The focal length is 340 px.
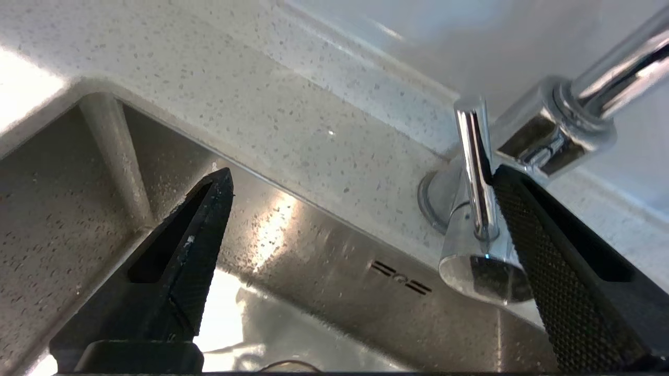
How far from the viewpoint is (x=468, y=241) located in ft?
0.508

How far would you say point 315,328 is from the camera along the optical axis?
40.6 cm

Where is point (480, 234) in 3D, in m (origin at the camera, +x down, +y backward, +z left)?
(0.018, -0.151, -0.064)

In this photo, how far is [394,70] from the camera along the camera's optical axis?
24.8 centimetres

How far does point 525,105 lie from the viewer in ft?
0.547

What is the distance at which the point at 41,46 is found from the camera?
0.690 ft

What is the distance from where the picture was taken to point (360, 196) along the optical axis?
23.8 centimetres

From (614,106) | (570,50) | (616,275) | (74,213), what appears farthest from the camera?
(74,213)

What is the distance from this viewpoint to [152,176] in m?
0.286

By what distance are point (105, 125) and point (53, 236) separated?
98mm

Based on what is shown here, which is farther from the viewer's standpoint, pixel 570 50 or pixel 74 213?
pixel 74 213

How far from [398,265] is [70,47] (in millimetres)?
261

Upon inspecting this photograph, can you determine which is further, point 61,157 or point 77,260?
point 77,260

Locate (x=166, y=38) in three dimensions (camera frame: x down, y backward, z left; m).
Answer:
(-0.111, -0.244, 0.122)

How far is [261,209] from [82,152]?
0.428ft

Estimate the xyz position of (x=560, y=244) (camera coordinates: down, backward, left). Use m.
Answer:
(0.012, -0.081, -0.054)

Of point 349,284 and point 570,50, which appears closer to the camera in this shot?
point 570,50

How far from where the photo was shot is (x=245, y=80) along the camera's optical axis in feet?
0.822

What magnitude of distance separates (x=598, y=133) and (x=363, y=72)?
154 mm

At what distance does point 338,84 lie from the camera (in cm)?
26.7

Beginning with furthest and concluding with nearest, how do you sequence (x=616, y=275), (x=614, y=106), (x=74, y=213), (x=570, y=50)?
(x=74, y=213)
(x=570, y=50)
(x=614, y=106)
(x=616, y=275)

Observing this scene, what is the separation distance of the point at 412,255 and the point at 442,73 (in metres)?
0.132

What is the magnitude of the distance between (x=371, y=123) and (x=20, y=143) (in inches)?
8.87
